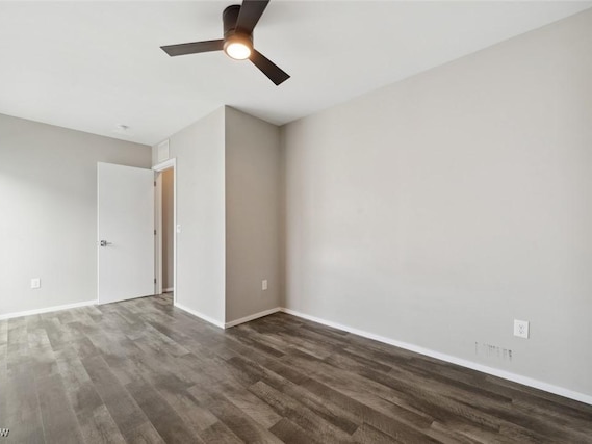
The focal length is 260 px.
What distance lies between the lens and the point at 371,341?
9.18ft

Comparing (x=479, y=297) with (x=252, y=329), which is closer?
(x=479, y=297)

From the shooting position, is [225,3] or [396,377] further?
[396,377]

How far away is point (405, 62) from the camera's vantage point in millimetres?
2383

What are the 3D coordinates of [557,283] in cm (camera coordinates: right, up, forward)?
(183, -43, 194)

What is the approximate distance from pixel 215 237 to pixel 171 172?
269cm

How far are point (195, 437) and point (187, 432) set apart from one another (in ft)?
0.22

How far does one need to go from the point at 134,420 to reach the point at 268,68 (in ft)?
8.24

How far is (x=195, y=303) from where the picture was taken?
355cm

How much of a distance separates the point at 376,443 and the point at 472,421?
67 centimetres

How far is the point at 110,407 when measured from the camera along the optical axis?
5.57ft

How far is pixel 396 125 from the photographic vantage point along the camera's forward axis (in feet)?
8.85

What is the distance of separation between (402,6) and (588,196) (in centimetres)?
177

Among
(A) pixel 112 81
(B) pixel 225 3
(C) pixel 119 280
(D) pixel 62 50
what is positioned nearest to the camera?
(B) pixel 225 3

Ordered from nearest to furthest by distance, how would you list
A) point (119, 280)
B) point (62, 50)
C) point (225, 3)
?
1. point (225, 3)
2. point (62, 50)
3. point (119, 280)

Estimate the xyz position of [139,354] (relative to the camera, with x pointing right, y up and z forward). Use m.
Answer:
(-1.48, -1.25, 2.42)

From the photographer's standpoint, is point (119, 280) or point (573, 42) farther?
point (119, 280)

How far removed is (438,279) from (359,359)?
1018mm

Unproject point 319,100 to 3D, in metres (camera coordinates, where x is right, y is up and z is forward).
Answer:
(0.27, 1.40, 3.05)

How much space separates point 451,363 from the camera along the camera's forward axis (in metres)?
2.35

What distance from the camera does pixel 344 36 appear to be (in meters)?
2.03

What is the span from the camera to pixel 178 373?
2.12 m

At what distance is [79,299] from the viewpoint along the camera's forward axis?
3.75m
